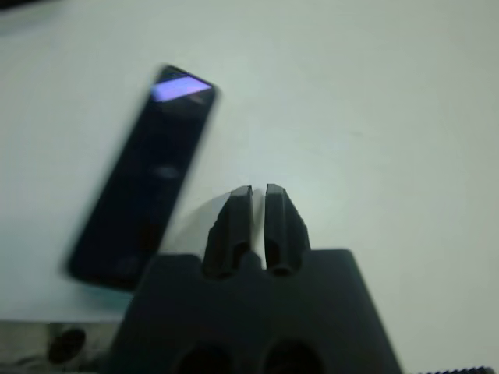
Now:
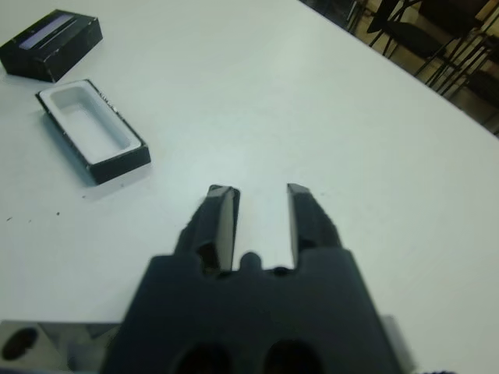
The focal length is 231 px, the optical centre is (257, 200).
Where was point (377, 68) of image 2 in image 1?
out of view
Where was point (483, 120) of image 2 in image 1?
out of view
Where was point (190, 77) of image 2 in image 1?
out of view
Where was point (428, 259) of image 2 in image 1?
[465, 257]
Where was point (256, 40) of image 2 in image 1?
out of view
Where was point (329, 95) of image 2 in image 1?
out of view
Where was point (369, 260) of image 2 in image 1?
[394, 246]
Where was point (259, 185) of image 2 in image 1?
[260, 90]
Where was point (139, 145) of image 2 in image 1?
out of view
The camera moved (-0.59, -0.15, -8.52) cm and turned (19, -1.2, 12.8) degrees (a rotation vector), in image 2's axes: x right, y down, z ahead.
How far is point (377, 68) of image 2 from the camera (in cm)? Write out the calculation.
Match in image 1: out of view, so can't triangulate
Depth by eye: about 45.0 cm
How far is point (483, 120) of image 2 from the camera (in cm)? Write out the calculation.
Match in image 1: out of view, so can't triangulate
Depth by eye: about 186.0 cm
